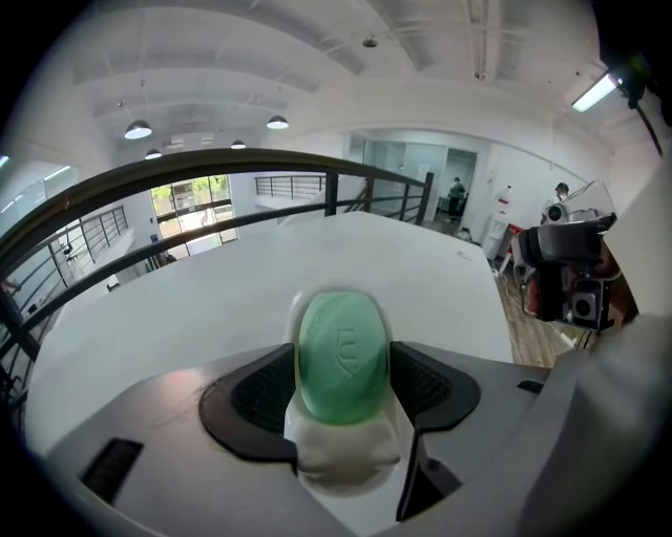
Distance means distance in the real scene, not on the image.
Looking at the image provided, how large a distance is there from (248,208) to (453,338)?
8618 millimetres

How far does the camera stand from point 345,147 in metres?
4.101

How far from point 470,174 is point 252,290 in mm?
6662

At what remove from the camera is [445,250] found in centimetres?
46.4

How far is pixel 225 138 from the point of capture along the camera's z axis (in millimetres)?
4338

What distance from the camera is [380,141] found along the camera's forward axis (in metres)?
4.908

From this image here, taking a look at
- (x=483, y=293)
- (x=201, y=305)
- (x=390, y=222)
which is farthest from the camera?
(x=390, y=222)

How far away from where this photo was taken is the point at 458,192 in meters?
4.546

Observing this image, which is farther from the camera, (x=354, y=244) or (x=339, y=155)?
(x=339, y=155)

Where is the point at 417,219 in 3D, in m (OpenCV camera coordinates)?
(1.878, -1.224, 3.590)

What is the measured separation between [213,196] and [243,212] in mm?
1603

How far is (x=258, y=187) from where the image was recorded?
6.566 meters

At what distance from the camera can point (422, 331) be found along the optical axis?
0.200 m

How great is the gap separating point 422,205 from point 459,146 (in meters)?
2.745

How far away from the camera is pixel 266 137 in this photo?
16.760 feet

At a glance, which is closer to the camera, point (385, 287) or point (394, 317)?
point (394, 317)

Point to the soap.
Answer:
(341, 357)

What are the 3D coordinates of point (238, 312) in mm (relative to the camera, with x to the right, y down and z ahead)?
(-151, 64, 209)
